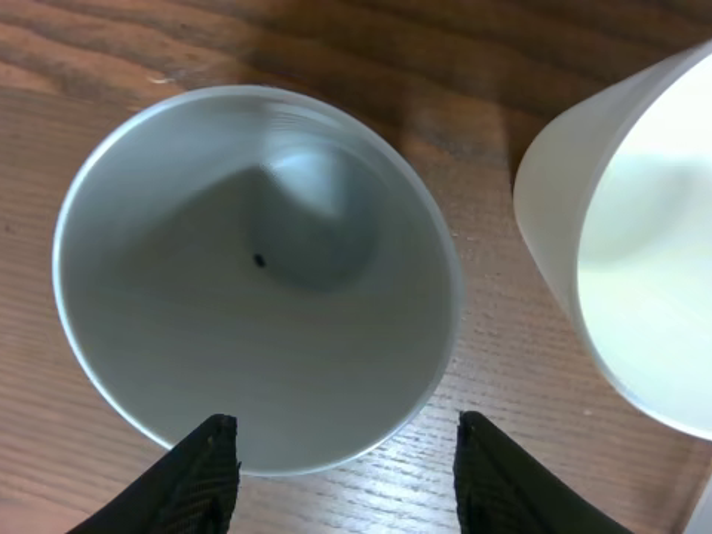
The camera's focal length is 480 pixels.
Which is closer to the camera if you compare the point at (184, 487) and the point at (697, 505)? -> the point at (184, 487)
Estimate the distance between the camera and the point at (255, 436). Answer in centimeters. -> roughly 10.4 cm
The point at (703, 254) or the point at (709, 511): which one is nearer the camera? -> the point at (703, 254)
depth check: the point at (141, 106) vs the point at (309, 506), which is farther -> the point at (309, 506)
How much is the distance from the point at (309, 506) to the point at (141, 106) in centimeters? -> roughly 17.0 cm
